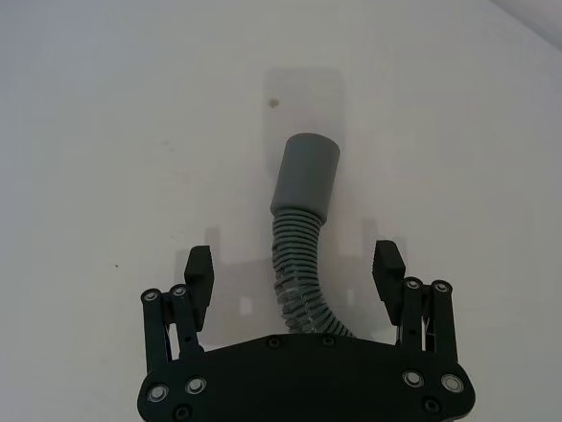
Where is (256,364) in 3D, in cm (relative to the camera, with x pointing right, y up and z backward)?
(-0.7, -4.5, -11.0)

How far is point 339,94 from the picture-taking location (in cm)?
22.3

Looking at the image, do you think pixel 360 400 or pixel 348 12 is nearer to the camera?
pixel 360 400

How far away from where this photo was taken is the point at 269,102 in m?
0.220

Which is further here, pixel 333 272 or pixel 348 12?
pixel 348 12

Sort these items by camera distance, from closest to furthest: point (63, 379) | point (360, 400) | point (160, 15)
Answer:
point (360, 400), point (63, 379), point (160, 15)

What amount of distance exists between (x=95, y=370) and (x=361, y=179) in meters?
0.167

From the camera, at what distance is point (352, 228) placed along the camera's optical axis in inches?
7.87

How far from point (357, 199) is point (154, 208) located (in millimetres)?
109

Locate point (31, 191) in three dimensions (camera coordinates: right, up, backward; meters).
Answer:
(-0.135, 0.011, -0.202)

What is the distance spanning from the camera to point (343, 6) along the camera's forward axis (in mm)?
243

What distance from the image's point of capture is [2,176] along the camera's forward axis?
0.204 m

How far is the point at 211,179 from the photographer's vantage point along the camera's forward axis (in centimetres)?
20.5

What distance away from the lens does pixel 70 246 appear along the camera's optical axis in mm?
195

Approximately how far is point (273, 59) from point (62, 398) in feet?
0.700

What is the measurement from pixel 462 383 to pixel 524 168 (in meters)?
0.155

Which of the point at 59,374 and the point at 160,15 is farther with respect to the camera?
the point at 160,15

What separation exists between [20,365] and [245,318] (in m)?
0.112

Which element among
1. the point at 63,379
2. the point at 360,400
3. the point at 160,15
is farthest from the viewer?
the point at 160,15

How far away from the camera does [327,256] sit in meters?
0.197

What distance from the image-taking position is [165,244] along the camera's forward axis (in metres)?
0.196

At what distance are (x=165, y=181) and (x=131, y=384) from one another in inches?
4.05

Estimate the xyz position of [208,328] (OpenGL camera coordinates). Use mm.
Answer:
(-36, -59, -187)
